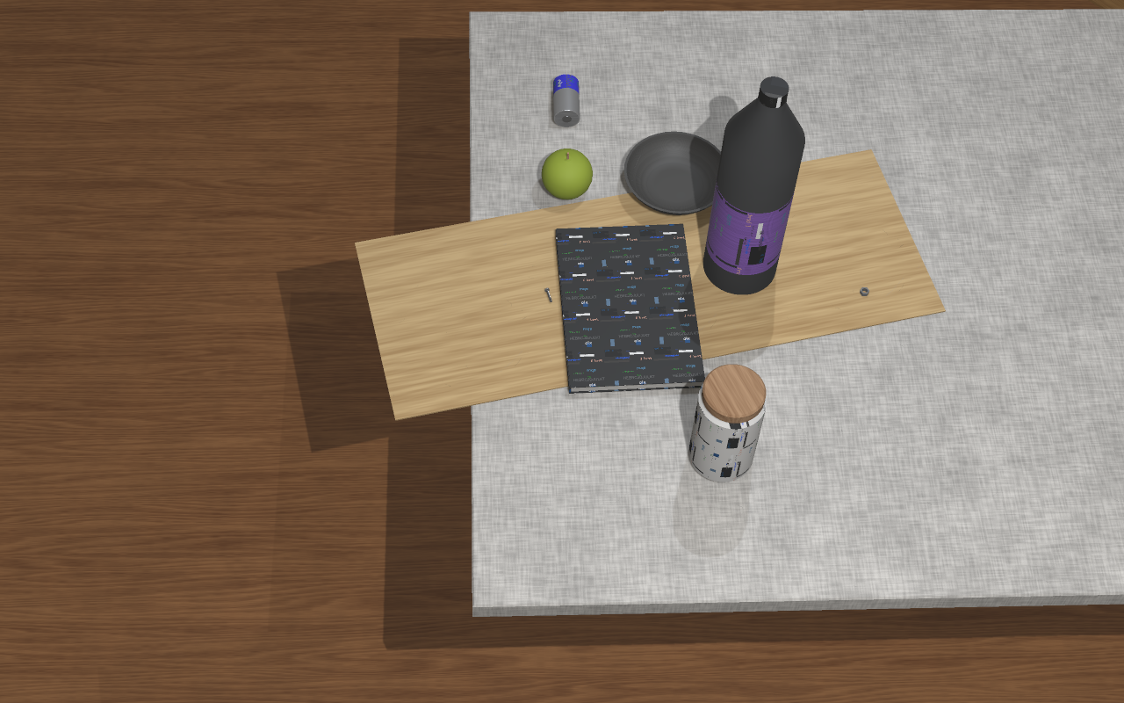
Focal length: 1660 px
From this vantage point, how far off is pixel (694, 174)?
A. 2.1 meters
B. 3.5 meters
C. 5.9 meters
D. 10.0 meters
A. 2.1 meters
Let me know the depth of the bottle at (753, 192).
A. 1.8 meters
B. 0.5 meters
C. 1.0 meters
A. 1.8 meters
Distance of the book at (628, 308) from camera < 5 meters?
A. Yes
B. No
A. Yes
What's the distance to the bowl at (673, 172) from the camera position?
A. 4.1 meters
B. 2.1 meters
B. 2.1 meters
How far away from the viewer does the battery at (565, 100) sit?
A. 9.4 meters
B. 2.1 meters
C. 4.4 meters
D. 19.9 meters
B. 2.1 meters
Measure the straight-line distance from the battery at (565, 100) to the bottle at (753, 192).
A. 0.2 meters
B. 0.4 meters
B. 0.4 meters
